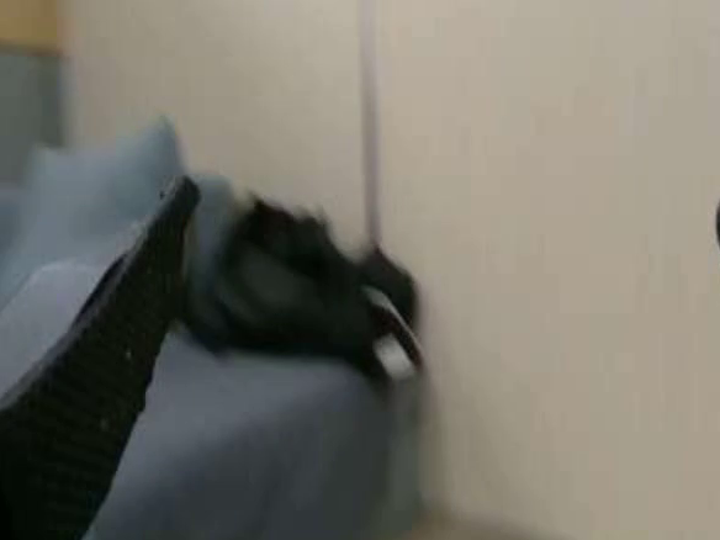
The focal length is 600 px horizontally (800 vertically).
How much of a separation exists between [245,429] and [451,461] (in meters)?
0.52

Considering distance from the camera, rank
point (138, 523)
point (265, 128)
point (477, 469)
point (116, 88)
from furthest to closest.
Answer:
1. point (116, 88)
2. point (265, 128)
3. point (477, 469)
4. point (138, 523)

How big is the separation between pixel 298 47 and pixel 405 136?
33.3cm

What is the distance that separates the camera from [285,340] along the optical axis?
43.79 inches

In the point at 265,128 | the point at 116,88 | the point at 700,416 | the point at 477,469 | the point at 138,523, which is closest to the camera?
the point at 138,523

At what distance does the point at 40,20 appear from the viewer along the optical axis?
1941 mm

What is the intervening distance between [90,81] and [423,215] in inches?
49.29

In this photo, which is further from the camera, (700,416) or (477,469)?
(477,469)

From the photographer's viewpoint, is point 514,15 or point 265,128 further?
point 265,128

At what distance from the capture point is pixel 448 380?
3.995 ft

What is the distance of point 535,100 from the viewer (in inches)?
41.62

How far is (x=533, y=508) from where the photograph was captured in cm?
113.2

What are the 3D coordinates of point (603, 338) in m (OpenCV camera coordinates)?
(0.426, 0.090, 1.020)

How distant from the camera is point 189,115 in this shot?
164.5 centimetres

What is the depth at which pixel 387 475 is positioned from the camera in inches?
44.61

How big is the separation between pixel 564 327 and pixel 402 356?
0.984 ft

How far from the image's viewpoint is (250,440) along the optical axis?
0.86 metres

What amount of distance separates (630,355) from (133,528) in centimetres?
77.6

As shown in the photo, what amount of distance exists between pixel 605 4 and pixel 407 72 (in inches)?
15.99

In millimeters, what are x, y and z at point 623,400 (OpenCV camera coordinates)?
(454, 169, 1007)

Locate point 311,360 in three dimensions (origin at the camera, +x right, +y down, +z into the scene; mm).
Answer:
(-83, 118, 1075)

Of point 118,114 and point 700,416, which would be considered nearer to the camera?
point 700,416

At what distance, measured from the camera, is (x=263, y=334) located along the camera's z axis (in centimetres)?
112.8
